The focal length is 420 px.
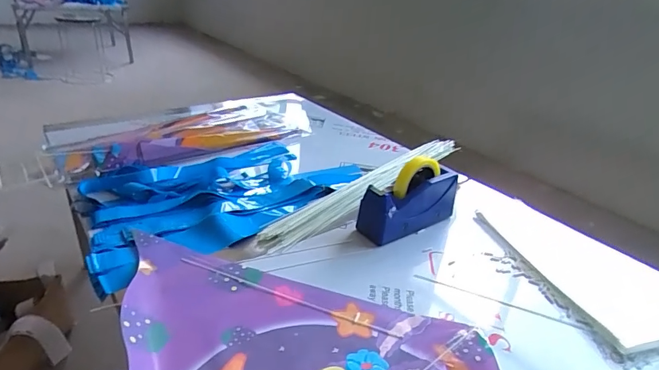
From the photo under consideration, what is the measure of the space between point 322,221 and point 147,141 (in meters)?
0.463

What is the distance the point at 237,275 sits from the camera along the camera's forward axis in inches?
25.49

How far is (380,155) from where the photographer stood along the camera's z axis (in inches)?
45.37

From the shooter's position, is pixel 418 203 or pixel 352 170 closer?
pixel 418 203

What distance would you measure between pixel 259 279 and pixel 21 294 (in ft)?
2.776

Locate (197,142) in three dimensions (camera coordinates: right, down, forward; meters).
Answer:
(-0.324, -0.104, 1.032)

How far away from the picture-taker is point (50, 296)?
3.419 feet

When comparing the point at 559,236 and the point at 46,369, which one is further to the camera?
the point at 46,369

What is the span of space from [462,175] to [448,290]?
43.2cm

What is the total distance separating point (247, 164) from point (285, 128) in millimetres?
231

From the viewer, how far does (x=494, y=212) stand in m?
0.917

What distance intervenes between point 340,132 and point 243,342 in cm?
80.5

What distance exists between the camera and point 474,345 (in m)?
0.550

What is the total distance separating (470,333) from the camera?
568mm

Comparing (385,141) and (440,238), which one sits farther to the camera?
(385,141)

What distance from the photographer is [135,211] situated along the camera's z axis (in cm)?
78.8

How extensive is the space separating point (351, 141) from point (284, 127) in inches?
7.80

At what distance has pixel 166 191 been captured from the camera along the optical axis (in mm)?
832

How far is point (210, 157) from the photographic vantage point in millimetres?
1006

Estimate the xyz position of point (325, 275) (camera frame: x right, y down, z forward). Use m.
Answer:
(-0.007, 0.146, 0.677)

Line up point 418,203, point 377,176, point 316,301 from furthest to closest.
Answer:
point 377,176, point 418,203, point 316,301

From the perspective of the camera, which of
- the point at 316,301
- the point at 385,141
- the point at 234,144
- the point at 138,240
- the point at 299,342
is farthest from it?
the point at 385,141

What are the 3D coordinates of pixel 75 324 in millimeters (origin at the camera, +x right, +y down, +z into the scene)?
(-692, 381, 1141)
